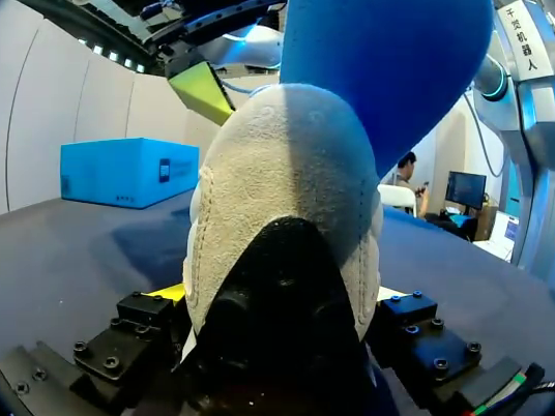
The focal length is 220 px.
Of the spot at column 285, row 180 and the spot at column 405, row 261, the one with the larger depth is the spot at column 405, row 261.
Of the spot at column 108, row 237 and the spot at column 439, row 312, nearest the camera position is the spot at column 439, row 312.
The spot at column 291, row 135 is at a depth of 0.075 m.
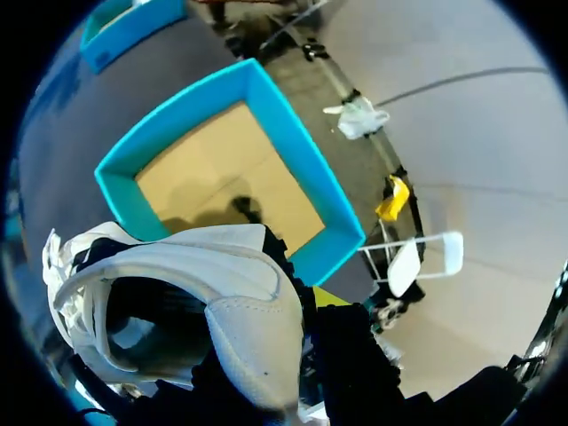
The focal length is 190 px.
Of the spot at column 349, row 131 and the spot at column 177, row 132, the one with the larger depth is the spot at column 349, row 131.
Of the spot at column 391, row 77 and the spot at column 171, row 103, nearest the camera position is the spot at column 171, row 103.
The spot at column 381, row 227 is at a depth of 1.598 m.
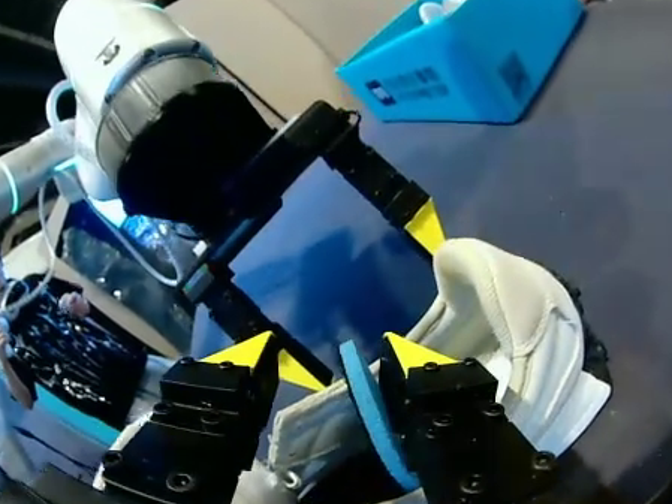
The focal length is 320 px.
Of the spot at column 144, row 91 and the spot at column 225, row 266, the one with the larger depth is the spot at column 225, row 266.
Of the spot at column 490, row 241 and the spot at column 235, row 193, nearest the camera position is the spot at column 235, row 193.
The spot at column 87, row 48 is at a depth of 0.130 m.
